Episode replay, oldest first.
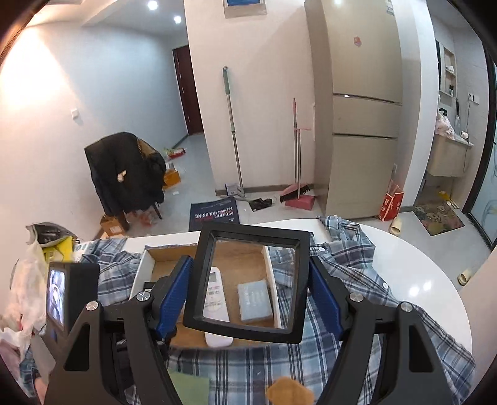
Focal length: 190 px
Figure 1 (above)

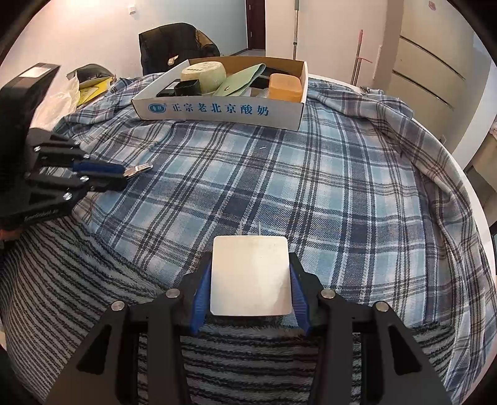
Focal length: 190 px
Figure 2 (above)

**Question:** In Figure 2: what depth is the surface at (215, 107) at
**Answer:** Maybe 0.20 m.

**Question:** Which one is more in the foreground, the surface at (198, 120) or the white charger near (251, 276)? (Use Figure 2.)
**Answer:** Going with the white charger near (251, 276).

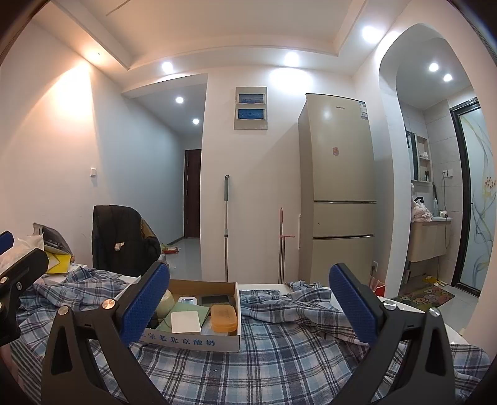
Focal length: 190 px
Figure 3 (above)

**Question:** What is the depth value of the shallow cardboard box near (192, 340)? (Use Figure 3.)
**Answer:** Roughly 0.22 m.

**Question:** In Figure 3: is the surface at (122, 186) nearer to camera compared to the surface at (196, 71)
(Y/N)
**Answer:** N

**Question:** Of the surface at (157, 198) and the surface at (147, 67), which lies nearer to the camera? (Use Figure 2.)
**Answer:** The surface at (157, 198) sits closer.

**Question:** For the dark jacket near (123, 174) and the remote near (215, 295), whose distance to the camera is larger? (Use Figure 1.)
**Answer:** It would be the dark jacket.

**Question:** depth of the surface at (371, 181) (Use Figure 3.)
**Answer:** Roughly 1.18 m from the viewpoint.

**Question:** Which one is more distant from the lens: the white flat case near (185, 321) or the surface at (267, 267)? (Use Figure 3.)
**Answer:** The surface at (267, 267) is the farther one.

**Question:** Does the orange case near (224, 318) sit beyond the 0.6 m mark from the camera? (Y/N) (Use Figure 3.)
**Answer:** N

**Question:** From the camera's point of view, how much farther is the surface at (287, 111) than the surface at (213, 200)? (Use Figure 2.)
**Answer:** It's 0.03 m farther away.

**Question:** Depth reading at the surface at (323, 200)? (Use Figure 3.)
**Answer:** About 1.22 m.

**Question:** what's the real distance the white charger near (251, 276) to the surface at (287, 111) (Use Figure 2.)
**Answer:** I get 0.17 m.

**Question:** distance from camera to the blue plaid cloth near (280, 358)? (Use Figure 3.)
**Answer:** About 0.21 m from the camera.

